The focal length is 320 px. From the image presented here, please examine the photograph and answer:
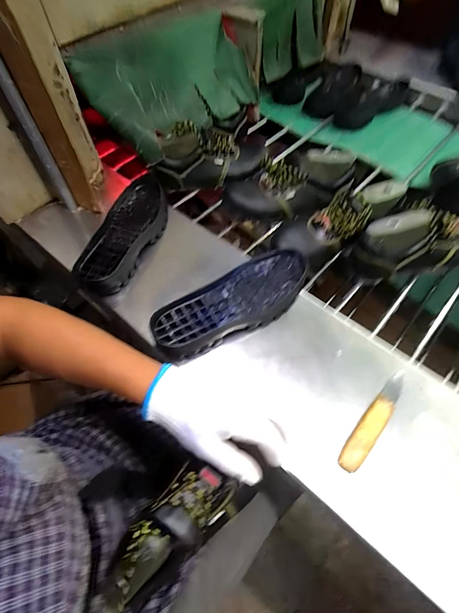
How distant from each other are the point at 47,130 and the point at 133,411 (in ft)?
1.593

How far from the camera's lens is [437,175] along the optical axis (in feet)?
2.232

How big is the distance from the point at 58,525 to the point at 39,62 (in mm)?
601

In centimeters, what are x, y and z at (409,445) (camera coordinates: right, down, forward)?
(23.8, 18.4, 41.9)

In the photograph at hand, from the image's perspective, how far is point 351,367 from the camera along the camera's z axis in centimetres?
46.1

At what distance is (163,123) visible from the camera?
2.232 ft

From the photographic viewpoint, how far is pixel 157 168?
666 millimetres

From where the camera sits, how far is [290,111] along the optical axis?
857 millimetres

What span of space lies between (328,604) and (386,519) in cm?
70.8

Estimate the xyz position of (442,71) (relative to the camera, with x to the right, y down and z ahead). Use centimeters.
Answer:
(76.2, -83.8, 113.7)

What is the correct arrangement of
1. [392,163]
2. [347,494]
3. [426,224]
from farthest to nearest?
[392,163]
[426,224]
[347,494]

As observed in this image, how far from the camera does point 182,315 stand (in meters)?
0.495

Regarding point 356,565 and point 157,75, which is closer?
point 157,75

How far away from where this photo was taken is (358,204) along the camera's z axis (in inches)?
21.57

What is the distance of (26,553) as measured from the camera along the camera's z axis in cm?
27.2

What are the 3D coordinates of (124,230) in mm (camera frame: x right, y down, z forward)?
(-195, -140, 590)

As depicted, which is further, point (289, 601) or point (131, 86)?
point (289, 601)

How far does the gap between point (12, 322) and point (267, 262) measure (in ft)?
1.257

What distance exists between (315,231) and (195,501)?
1.533 ft

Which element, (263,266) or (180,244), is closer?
(263,266)

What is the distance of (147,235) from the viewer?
1.925ft

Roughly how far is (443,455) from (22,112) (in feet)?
2.567

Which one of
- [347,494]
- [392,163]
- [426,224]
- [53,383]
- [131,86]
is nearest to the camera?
[347,494]
